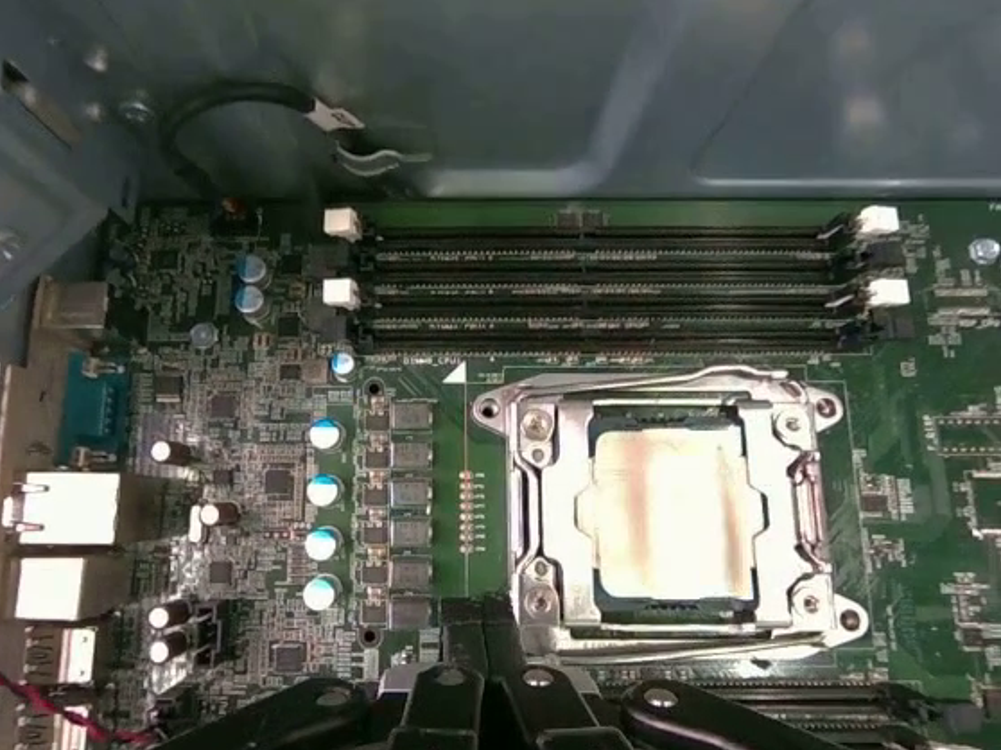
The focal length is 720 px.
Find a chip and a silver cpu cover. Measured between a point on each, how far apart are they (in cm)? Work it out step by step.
Chip: pixel (287, 655), depth ~ 18.6 cm
Silver cpu cover: pixel (670, 537), depth ~ 18.3 cm
Difference in the image plane ~ 10.4 cm
Depth difference = 18.6 - 18.3 = 0.3 cm
Straight-line distance = sqrt(difference in the image plane**2 + depth difference**2) = sqrt(10.4**2 + 0.3**2) = 10.4 cm
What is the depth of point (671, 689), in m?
0.108
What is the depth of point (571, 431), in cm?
19.1
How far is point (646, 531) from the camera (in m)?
0.184
